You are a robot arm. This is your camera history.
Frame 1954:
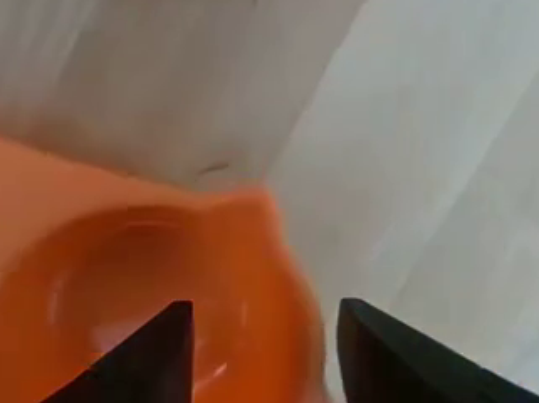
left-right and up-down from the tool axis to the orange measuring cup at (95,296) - 3.5 centimetres to the left / 0.1 centimetres up
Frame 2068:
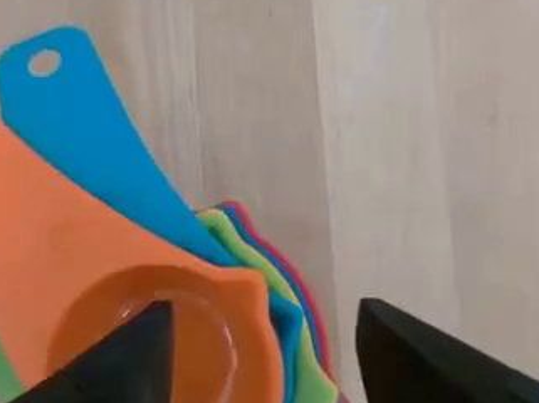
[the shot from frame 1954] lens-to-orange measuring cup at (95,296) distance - 11.5 centimetres
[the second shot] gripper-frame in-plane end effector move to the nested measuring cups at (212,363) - 1.0 centimetres to the left / 2.4 centimetres down
